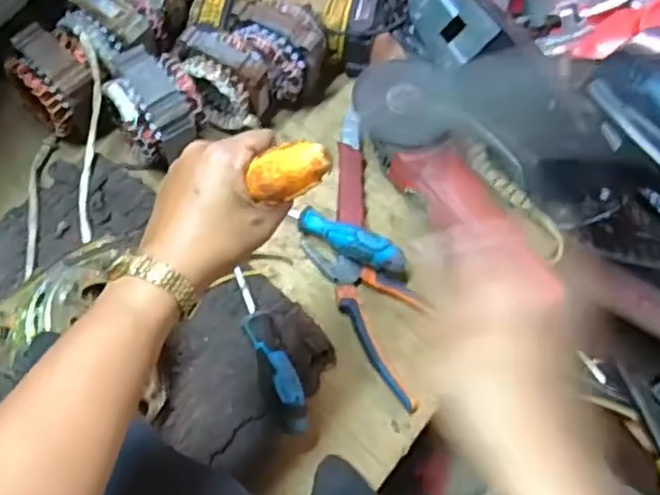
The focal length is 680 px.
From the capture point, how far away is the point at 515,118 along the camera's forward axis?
2.227ft

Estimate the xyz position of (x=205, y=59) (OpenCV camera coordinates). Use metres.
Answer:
(-0.134, -0.198, 0.689)

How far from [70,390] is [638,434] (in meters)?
0.782

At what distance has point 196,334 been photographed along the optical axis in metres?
0.655

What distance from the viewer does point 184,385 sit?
0.637 m

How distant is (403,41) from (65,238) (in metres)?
0.427

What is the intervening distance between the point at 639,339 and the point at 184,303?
0.729 meters

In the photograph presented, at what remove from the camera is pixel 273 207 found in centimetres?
42.1

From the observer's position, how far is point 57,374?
0.330 meters

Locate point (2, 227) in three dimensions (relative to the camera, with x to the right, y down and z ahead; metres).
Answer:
(-0.344, -0.021, 0.669)

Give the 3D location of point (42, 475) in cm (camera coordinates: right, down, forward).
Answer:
(-13.2, 10.3, 30.3)

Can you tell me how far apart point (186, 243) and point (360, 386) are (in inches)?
12.59

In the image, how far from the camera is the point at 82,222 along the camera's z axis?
26.37 inches

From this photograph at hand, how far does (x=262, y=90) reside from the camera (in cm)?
69.9

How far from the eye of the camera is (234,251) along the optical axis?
16.08 inches

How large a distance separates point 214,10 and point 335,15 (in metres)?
0.138

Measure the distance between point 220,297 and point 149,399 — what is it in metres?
0.122

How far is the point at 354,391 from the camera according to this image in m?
0.665
